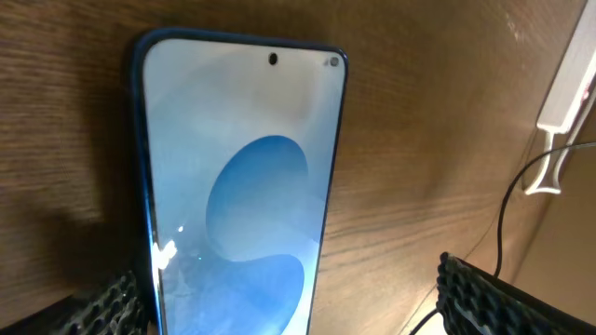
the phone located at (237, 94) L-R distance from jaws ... 1.6 cm to the left
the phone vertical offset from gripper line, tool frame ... 5.4 cm up
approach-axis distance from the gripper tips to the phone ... 1.4 cm
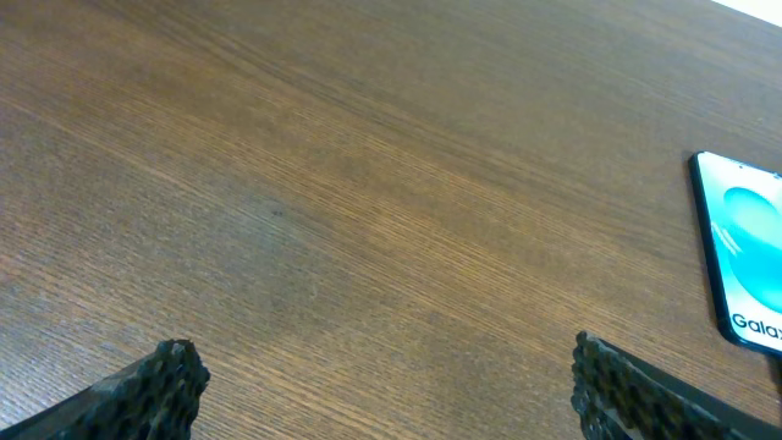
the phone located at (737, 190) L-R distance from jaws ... 25.8 cm to the right
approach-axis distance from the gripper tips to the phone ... 20.3 cm
